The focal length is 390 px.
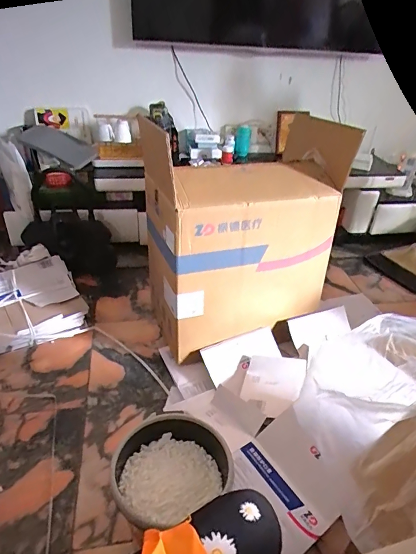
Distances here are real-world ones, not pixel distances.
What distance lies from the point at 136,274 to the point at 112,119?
0.716 metres

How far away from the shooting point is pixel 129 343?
142.3 centimetres

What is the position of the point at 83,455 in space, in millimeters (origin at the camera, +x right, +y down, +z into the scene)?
(-332, 475, 1038)

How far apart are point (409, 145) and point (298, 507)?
6.068ft

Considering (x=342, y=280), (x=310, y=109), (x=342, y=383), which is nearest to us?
(x=342, y=383)

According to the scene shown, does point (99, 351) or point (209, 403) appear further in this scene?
point (99, 351)

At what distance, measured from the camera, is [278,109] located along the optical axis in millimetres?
2033

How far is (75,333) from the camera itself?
135.9cm

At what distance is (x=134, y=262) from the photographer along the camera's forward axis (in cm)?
181.7

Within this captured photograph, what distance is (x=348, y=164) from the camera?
3.838ft

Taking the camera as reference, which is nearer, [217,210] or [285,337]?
[217,210]

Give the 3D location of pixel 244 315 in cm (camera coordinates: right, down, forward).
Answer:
(11.9, 12.6, 127.0)

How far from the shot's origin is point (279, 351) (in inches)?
51.98

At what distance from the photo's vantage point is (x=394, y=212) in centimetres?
196.9

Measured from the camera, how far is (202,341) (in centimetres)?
126.5

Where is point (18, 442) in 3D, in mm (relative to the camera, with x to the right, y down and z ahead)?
(-513, 448, 1053)

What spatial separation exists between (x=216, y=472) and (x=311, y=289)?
67.0cm

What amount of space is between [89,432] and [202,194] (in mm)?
740

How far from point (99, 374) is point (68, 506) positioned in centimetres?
40.1

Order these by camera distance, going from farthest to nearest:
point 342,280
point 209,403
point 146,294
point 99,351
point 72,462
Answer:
1. point 342,280
2. point 146,294
3. point 99,351
4. point 209,403
5. point 72,462

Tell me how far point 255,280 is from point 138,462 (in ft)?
2.051

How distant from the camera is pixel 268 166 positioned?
1160 millimetres

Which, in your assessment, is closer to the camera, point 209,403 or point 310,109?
point 209,403
